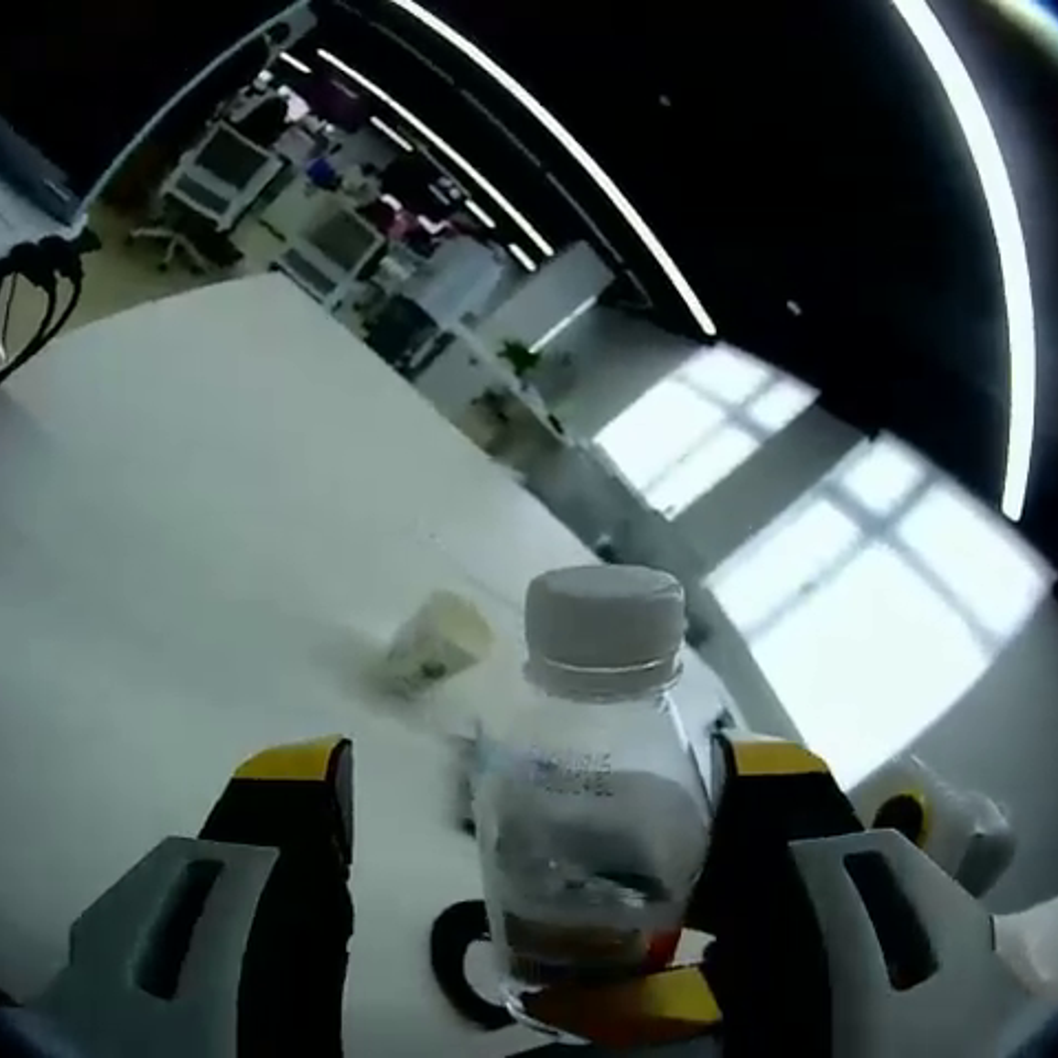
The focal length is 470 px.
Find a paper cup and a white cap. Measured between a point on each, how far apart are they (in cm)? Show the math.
Paper cup: pixel (448, 638), depth ≈ 34.8 cm
White cap: pixel (605, 627), depth ≈ 8.1 cm
Difference in the image plane ≈ 8.8 cm
Depth difference = 34.8 - 8.1 = 26.7 cm
Distance = √(difference in the image plane² + depth difference²) = √(8.8² + 26.7²) = 28.1 cm
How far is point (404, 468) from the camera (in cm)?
70.5
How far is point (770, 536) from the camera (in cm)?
285.4
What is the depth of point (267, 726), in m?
0.251
